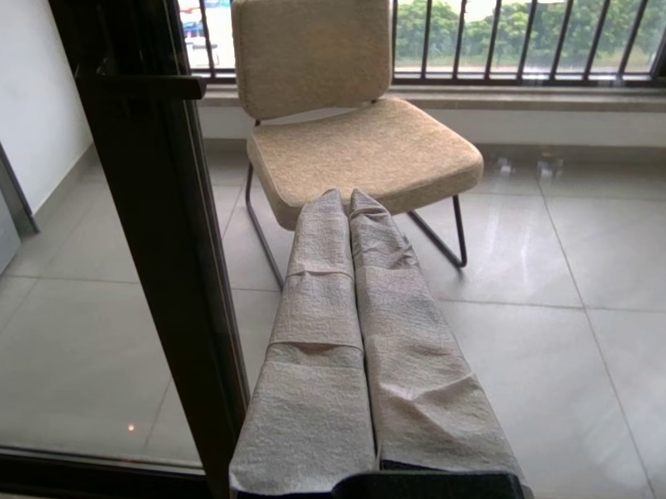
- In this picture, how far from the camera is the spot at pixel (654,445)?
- approx. 1.27 meters
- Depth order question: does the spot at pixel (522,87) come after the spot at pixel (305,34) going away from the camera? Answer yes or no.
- yes
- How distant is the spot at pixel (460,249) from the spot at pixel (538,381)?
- approx. 0.46 meters
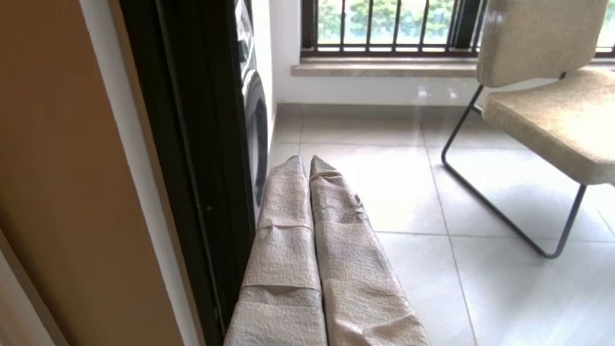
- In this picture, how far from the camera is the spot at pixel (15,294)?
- approx. 0.57 meters
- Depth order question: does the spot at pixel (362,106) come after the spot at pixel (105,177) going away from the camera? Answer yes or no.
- yes
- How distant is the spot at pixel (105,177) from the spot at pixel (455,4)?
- approx. 1.91 meters
